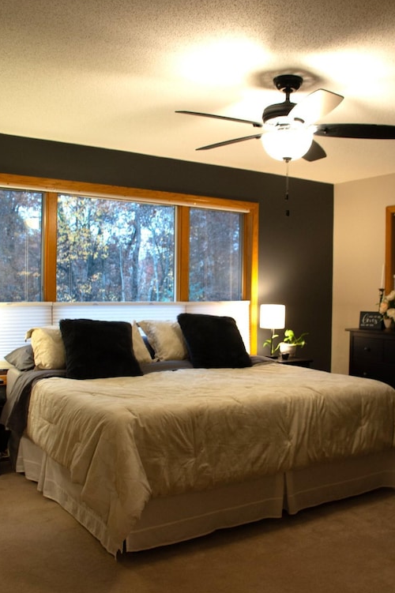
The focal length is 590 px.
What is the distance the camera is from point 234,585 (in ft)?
8.43

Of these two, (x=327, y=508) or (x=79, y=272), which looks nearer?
(x=327, y=508)

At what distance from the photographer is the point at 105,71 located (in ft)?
10.9

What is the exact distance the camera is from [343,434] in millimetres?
3472

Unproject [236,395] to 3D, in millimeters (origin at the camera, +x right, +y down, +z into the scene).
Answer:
(221, 561, 3332)

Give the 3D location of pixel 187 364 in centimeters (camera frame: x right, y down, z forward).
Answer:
(-8, 52, 458)

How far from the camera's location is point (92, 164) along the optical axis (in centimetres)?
513

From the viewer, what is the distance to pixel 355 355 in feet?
18.6

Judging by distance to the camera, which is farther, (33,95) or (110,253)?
(110,253)

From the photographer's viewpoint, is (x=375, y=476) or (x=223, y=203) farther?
(x=223, y=203)

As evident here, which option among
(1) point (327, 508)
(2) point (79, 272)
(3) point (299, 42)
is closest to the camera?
(3) point (299, 42)

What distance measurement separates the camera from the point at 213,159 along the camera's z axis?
555 centimetres

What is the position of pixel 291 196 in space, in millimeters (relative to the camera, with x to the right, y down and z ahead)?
(998, -1068, 6308)

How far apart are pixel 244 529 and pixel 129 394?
0.97 metres

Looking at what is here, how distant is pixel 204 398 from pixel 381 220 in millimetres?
3601

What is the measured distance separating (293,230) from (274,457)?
3.53 m

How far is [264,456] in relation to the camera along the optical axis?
3.17 meters

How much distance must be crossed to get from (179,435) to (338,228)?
423cm

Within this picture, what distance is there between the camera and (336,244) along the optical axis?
6.57 m

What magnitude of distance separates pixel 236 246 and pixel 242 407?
3.08 metres

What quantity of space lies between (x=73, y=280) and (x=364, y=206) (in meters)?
3.14

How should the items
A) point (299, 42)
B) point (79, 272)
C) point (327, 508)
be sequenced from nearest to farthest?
point (299, 42), point (327, 508), point (79, 272)

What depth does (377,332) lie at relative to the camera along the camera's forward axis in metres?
5.46
